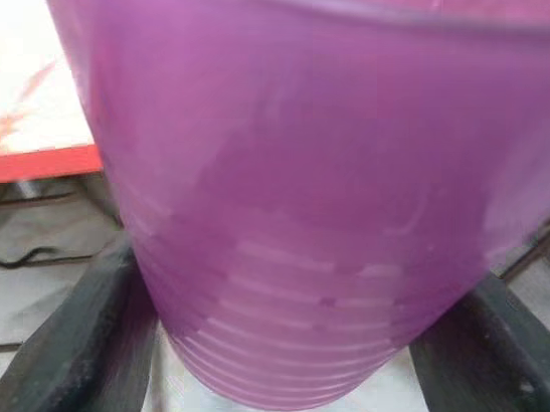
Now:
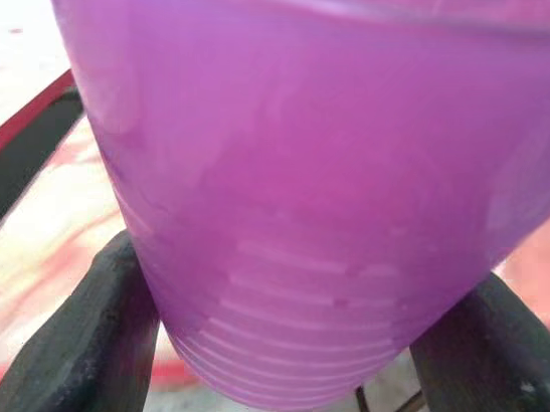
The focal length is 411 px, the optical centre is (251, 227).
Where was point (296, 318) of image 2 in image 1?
moved
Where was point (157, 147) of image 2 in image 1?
moved
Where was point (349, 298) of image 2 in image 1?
moved
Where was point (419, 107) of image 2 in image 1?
out of view
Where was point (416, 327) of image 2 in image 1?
on the gripper
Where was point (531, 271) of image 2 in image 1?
out of view
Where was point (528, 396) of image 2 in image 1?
on the gripper
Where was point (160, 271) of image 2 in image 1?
on the gripper
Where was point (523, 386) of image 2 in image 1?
on the gripper
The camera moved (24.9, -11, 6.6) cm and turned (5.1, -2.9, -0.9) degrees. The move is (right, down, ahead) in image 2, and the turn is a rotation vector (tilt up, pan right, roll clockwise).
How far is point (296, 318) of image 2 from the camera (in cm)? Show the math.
In image 1: it moved, so can't triangulate
Depth by eye ≈ 5.9 cm
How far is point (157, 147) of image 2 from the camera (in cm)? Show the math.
In image 1: it moved, so can't triangulate
Depth by eye ≈ 5.3 cm
